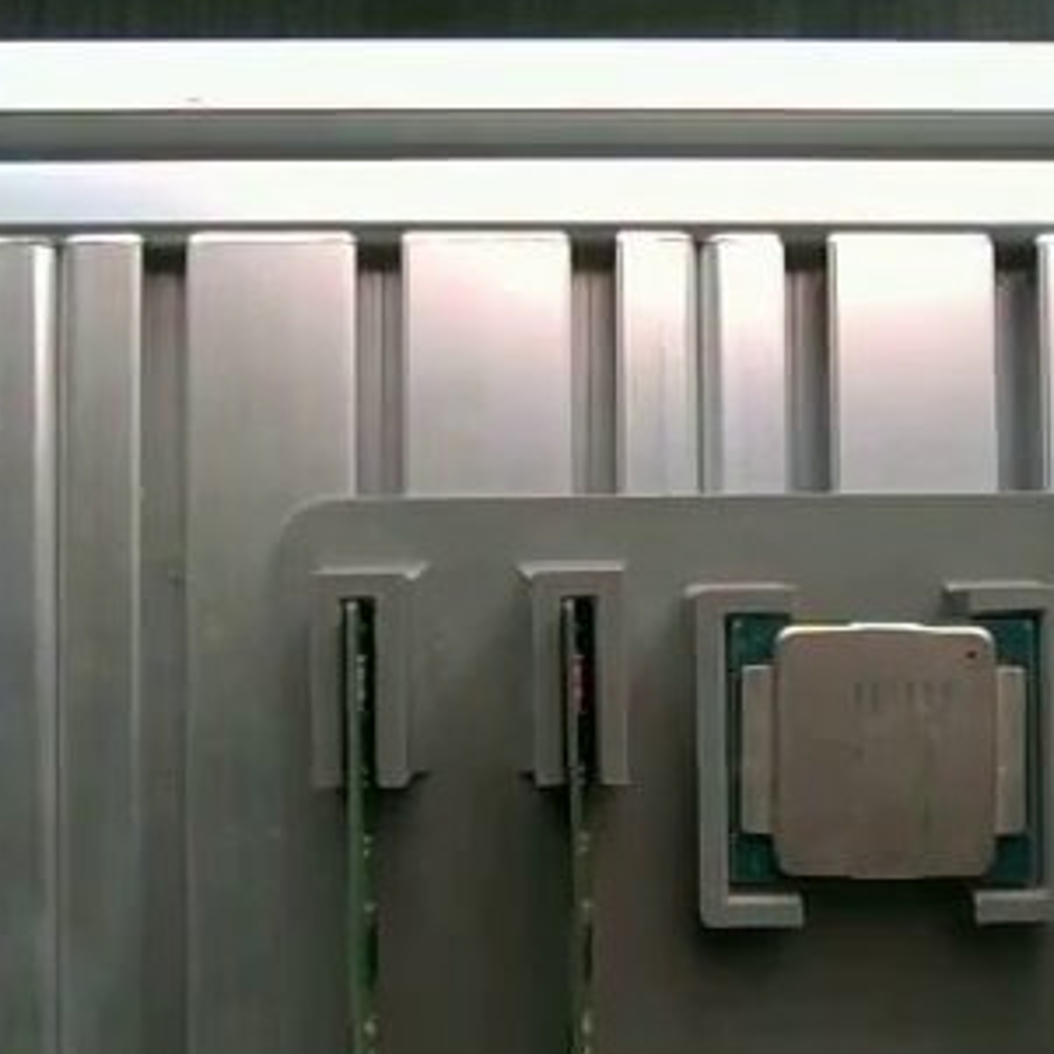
estimated width of the silver processor chip at x=891, y=782: 3.9 centimetres
the silver processor chip at x=891, y=782 distance from viewpoint: 23.3 centimetres
